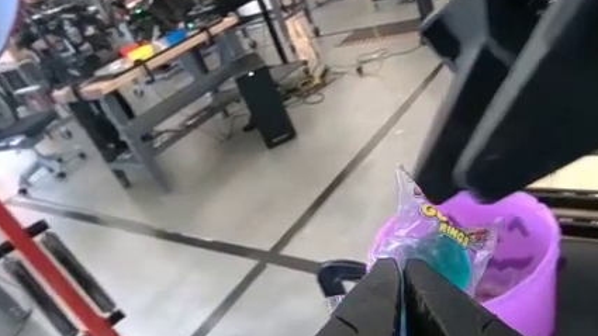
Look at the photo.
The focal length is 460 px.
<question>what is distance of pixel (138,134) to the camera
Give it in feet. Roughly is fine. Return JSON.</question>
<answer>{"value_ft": 11}</answer>
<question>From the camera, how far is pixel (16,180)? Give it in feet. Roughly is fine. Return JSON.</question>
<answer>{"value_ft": 16}</answer>
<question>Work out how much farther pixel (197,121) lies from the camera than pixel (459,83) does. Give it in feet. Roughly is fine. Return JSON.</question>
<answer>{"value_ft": 12}</answer>
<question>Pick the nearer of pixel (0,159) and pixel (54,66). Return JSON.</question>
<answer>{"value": "pixel (54,66)"}</answer>
